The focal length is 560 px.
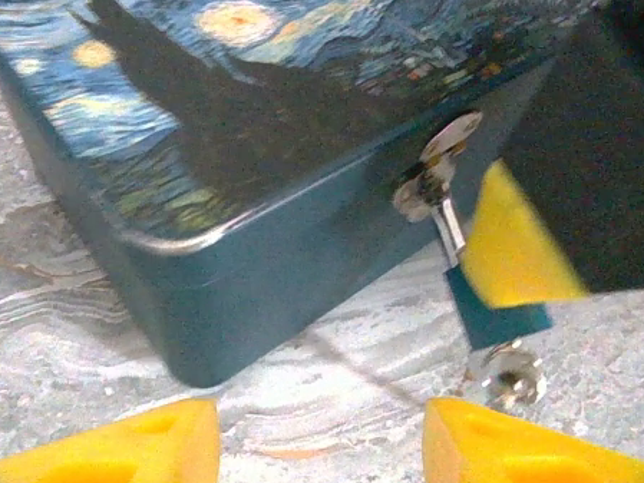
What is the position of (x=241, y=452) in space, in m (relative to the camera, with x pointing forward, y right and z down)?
(0.167, -0.024, 0.062)

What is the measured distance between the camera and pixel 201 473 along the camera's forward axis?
84 mm

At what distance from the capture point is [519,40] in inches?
6.04

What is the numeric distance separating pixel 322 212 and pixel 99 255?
0.244 ft

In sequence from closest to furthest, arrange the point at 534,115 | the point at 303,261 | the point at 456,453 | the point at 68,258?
the point at 456,453
the point at 534,115
the point at 303,261
the point at 68,258

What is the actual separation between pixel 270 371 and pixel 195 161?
0.087 m

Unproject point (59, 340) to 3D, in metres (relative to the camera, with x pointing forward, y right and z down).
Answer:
(0.177, -0.083, 0.031)

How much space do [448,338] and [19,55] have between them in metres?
0.156

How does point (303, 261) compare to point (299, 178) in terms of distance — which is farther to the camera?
point (303, 261)

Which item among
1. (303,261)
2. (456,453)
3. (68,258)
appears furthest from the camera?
(68,258)

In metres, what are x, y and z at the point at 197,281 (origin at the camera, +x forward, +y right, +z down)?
(0.117, -0.026, 0.008)

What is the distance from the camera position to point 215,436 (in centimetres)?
9.5

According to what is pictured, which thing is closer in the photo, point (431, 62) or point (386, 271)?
point (431, 62)

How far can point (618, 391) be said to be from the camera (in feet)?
0.641

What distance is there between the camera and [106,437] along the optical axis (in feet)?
0.249

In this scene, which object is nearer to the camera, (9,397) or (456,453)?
(456,453)

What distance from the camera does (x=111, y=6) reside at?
14.6cm

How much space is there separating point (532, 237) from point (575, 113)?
0.088 ft

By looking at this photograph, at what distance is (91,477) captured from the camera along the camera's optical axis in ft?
0.239

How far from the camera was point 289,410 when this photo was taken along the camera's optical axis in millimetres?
175

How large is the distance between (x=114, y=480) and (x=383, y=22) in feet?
0.425

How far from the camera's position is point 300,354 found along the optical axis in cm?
18.6

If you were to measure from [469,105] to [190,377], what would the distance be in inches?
4.29
